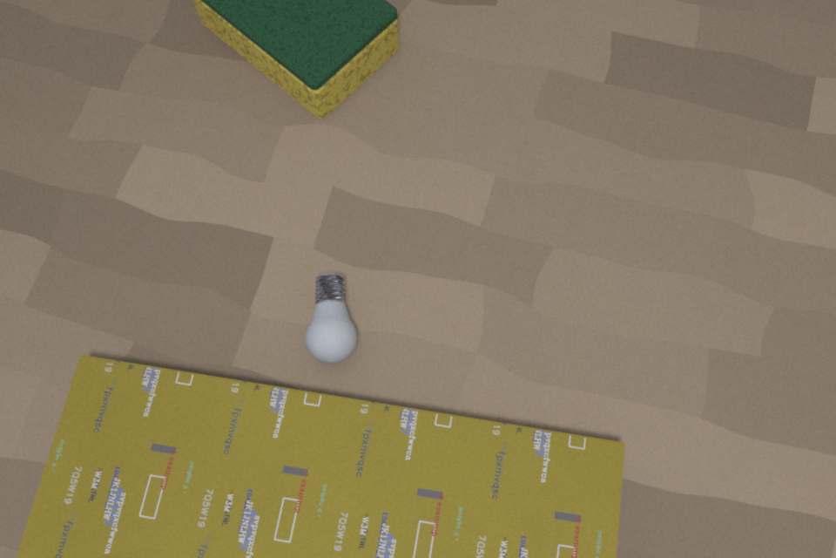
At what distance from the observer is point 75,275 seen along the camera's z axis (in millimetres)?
421

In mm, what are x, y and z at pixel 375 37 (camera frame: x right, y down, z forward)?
(-21, -120, 435)

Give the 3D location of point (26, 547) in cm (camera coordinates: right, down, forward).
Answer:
(-15.6, 10.7, 35.0)

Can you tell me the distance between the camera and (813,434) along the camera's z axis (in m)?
0.39

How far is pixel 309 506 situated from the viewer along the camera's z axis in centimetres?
35.4

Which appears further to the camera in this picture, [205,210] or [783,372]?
[205,210]

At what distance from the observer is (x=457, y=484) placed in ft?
1.17

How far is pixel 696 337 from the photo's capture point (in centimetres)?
40.6

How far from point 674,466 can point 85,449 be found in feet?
0.82

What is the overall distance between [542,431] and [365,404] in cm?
7.4

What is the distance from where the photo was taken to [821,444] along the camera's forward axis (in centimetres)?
38.7

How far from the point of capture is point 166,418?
368 millimetres

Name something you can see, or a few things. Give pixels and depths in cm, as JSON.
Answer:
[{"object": "bulb", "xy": [331, 322], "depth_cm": 38.7}]

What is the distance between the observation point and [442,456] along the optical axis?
36.1cm

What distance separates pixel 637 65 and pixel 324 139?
168mm

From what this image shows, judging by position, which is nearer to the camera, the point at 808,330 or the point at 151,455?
the point at 151,455

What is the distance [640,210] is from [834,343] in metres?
0.11

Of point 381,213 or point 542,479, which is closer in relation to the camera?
point 542,479
